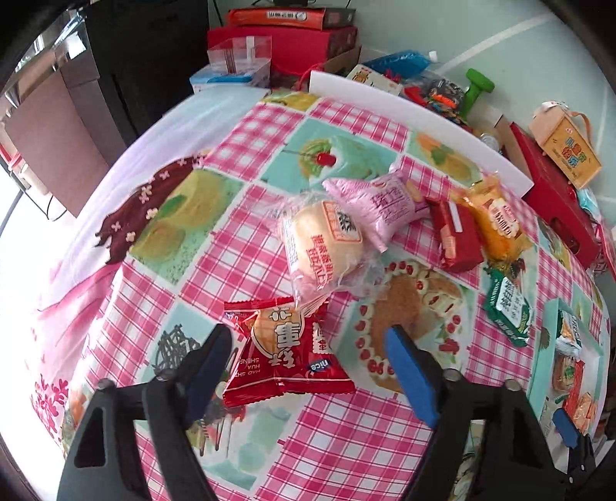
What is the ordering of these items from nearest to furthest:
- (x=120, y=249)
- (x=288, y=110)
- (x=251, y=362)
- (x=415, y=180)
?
(x=251, y=362)
(x=120, y=249)
(x=415, y=180)
(x=288, y=110)

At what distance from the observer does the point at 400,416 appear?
14.5 centimetres

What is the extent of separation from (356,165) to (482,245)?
0.166m

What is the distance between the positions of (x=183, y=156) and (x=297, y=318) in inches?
8.81

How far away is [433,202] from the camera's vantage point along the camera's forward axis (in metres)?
0.199

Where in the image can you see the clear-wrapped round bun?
(320, 246)

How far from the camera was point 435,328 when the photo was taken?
0.174m

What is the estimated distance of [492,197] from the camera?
178 mm

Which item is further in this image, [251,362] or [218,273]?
[218,273]

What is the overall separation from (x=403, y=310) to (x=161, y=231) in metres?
0.223

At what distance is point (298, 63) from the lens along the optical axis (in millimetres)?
346

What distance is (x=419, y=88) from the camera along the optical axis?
35.5cm

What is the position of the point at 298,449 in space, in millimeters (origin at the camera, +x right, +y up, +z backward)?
(-6, -132, -132)

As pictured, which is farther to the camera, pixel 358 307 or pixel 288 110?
pixel 288 110

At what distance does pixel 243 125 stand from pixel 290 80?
274 millimetres

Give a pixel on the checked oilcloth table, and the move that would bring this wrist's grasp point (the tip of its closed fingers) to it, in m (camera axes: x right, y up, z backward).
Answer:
(347, 443), offset (0.029, -0.095, -0.005)

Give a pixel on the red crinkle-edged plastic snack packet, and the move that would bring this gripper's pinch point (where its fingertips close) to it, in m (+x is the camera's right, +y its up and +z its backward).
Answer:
(287,357), offset (-0.010, -0.014, 0.011)

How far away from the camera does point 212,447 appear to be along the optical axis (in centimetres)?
12.6

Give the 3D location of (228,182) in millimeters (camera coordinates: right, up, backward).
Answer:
(-76, 80, -210)

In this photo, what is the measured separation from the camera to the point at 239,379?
0.359 feet
